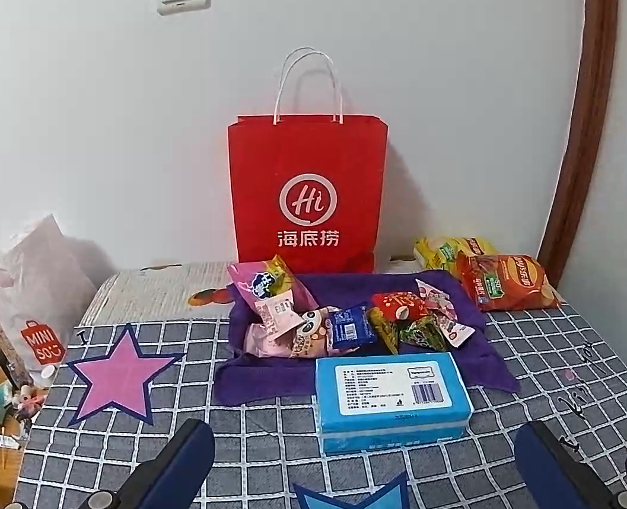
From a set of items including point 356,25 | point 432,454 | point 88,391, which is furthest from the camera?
point 356,25

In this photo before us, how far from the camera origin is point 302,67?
1.836ft

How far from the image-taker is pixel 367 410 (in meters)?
0.321

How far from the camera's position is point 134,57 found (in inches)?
20.00

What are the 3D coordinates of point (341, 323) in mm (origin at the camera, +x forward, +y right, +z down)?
(435, 33, 84)

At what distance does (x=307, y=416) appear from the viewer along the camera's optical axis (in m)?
0.380

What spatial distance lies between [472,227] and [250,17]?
609mm

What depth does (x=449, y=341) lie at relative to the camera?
1.531 feet

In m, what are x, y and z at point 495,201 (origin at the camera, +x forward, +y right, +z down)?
(0.712, 0.384, -0.128)

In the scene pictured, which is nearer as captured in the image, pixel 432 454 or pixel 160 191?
pixel 432 454

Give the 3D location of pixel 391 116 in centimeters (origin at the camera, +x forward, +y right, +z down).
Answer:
(61.4, 13.1, -25.3)

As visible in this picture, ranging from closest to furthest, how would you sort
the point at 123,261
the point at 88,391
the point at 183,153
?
the point at 88,391
the point at 183,153
the point at 123,261

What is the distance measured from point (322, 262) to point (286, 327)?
17.4cm

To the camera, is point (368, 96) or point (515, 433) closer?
point (515, 433)

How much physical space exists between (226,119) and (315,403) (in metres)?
0.472

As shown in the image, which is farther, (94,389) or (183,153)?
(183,153)

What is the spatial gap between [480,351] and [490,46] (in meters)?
0.561

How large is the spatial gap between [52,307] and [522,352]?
787mm

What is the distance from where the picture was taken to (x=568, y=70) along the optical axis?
0.575 m

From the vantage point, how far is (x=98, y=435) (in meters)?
0.339

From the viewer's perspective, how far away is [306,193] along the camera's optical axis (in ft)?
1.760

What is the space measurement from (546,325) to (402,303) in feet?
0.935

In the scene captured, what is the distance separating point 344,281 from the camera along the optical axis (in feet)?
1.898
